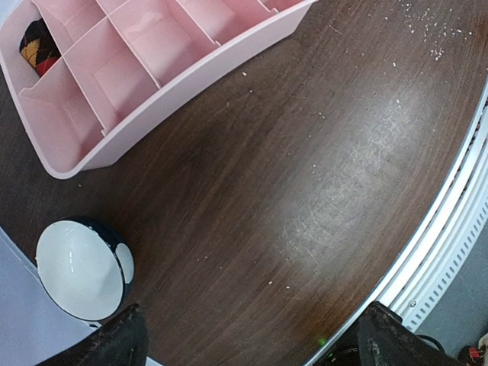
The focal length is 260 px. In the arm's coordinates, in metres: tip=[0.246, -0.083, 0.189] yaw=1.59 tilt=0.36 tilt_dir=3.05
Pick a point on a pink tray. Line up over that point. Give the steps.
Pink tray: at (78, 133)
Going straight down, the gripper lands at: (246, 229)
Gap right in the image ~ -0.198 m
Gap up in the image ~ 0.111 m
Image right, in the arm's axes = (cos(yaw), sin(yaw)) = (cos(1.59), sin(1.59)) = (-0.019, 1.000)
Image up, in the arm's axes = (-sin(yaw), cos(yaw)) = (-1.000, -0.019)
Move = gap right * image right + gap up * image up = -0.198 * (-0.019, 1.000) + 0.111 * (-1.000, -0.019) = (-0.107, -0.200) m
Goal = tip + move = (0.246, -0.083) + (-0.107, -0.200) = (0.139, -0.283) m
Distance to move = sqrt((-0.107)**2 + (-0.200)**2) = 0.227 m
Lined up before the move (within 0.02 m)? 0.227 >= 0.02, so no
